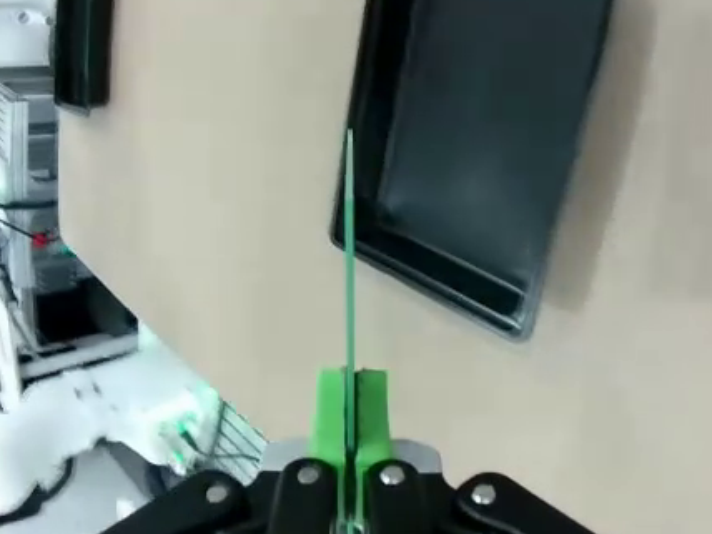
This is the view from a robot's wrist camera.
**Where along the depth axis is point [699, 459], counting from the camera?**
25 centimetres.

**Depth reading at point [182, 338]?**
59 centimetres.

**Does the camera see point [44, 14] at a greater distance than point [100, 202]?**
Yep.

